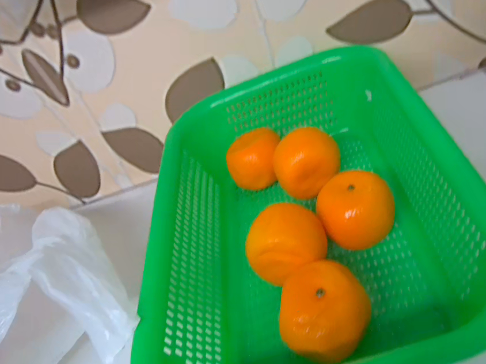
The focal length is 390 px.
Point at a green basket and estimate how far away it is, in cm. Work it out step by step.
Location: (448, 276)
Endpoints: (142, 286), (480, 178)
Span in the image = sqrt((480 - 142)^2 + (286 - 178)^2) = 355 px
Physical span: about 26.8 cm
Depth = focal length * physical span / span in the image = 390 * 26.8 / 355 = 29.4 cm
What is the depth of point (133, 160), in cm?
57.7
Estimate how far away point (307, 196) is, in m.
0.415
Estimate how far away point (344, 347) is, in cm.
28.9
